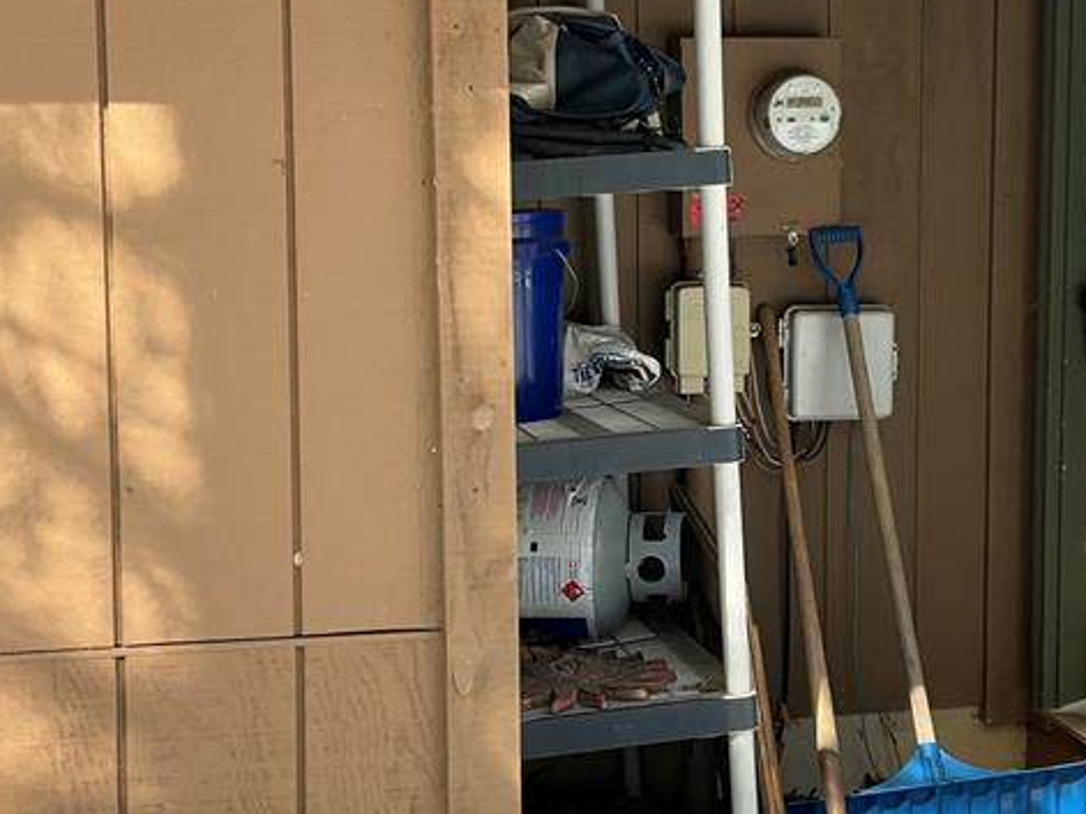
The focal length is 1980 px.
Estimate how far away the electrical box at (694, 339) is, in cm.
404.1
